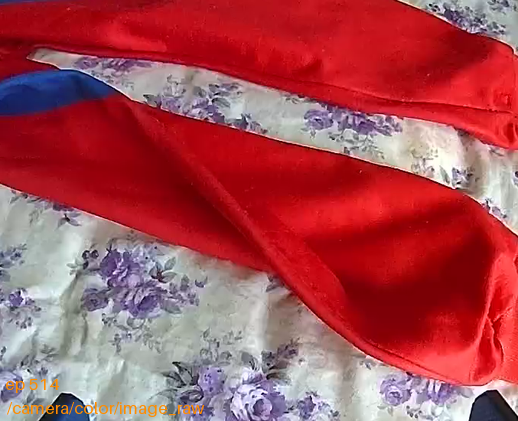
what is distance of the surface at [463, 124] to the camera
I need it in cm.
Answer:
27.9
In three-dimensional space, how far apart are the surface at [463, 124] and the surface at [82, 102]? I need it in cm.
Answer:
23.3
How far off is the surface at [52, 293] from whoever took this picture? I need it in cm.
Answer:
22.9
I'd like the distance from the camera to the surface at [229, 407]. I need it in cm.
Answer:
20.6
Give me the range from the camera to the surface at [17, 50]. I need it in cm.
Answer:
29.5
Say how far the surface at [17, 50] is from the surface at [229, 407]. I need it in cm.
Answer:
27.7
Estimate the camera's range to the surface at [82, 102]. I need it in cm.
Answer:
25.7
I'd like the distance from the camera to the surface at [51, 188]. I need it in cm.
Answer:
24.6
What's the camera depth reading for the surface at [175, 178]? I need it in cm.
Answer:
24.0
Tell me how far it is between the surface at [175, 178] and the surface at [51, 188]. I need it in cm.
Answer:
7.3
